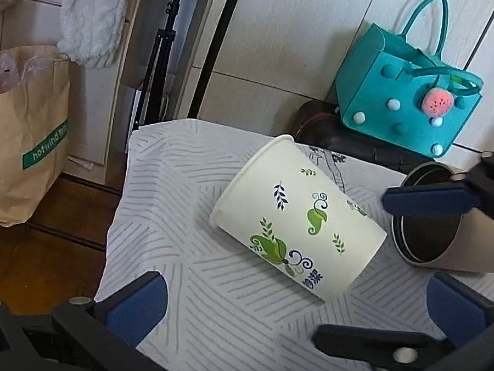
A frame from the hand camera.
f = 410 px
**If the camera swivels sideways, in which direction, right or left, is the paper bag located at (6, 142) lost before it is ever centred?**
right

**If this image were displayed mirrored, would the teal bag located at (385, 82) show up on the right or left half?**
left

